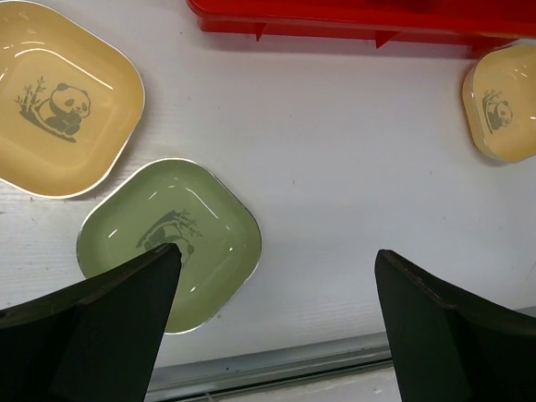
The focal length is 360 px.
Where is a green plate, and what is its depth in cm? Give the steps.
Location: (172, 201)
Opposite edges: (115, 191), (225, 301)
Size in the image = √((225 - 115)² + (301 - 191)²) = 156 px
True size ≈ 14.4 cm
Distance from the camera = focal length × true size / size in the image = 360 × 14.4 / 156 = 33.2 cm
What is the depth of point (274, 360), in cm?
40.3
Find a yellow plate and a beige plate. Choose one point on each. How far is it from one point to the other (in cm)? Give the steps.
Yellow plate: pixel (510, 98), depth ≈ 49.8 cm
Beige plate: pixel (69, 93), depth ≈ 32.9 cm
Difference across the image ≈ 51.0 cm
Depth difference = 49.8 - 32.9 = 16.9 cm
Distance = √(difference across the image² + depth difference²) = √(51.0² + 16.9²) = 53.7 cm
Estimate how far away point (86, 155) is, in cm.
33.5
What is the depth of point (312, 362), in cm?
41.6
